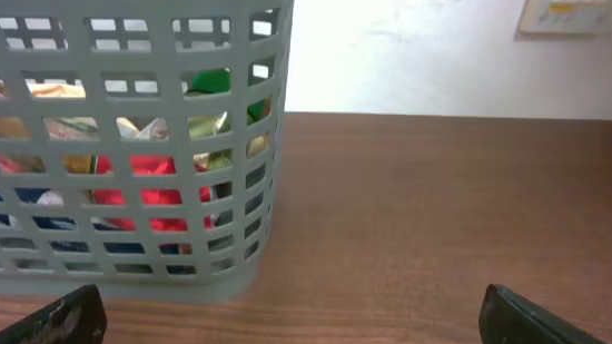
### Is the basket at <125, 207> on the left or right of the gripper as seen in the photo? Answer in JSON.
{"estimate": "left"}

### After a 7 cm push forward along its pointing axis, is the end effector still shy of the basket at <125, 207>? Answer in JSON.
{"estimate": true}

